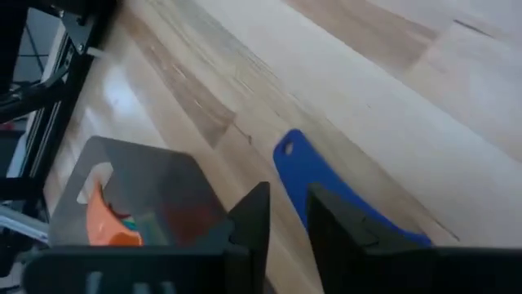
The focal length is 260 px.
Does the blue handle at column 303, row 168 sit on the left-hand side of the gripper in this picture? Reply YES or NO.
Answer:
NO
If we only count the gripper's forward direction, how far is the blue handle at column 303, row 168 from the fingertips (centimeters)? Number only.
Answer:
6.0
